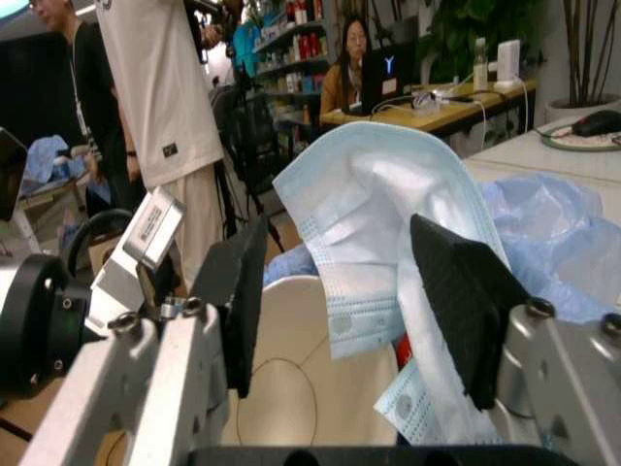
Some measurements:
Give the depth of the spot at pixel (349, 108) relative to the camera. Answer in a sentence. The spot at pixel (349, 108) appears at a camera distance of 201.4 centimetres.
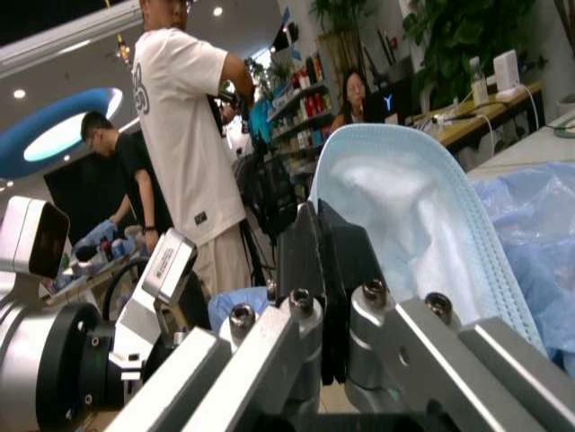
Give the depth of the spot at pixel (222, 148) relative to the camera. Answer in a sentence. The spot at pixel (222, 148) appears at a camera distance of 124.3 centimetres.
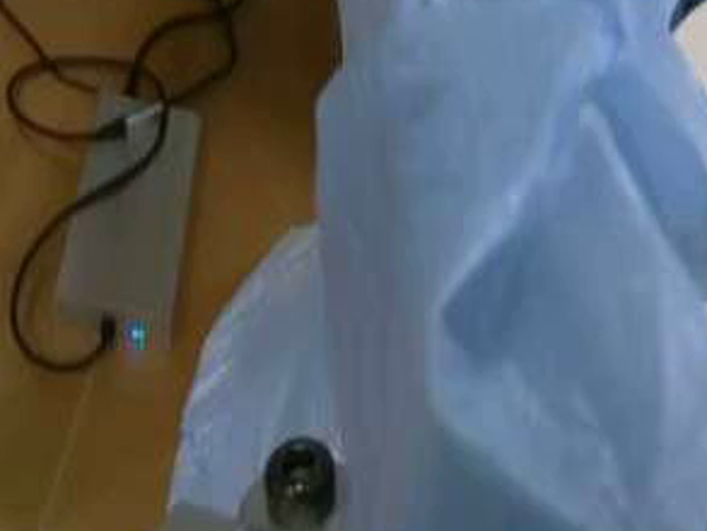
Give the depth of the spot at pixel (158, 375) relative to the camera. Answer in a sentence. The spot at pixel (158, 375) appears at a camera distance of 101.1 centimetres.
